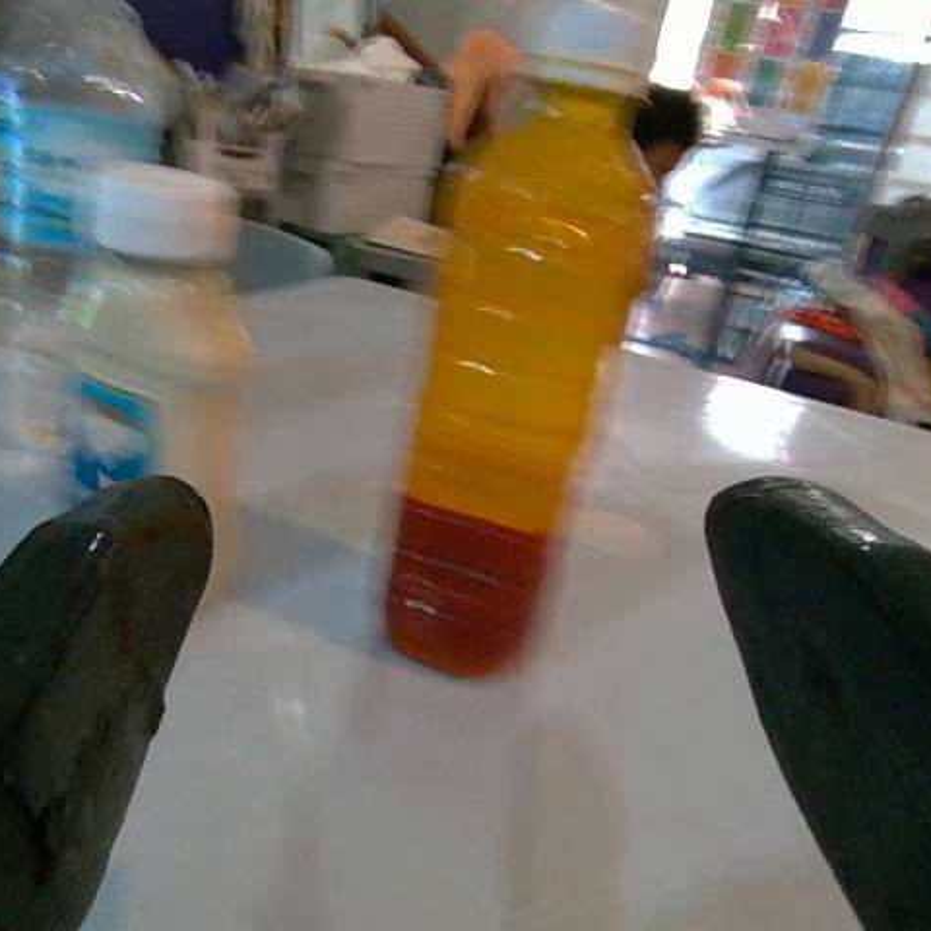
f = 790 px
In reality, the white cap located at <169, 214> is 0.024 meters wide.
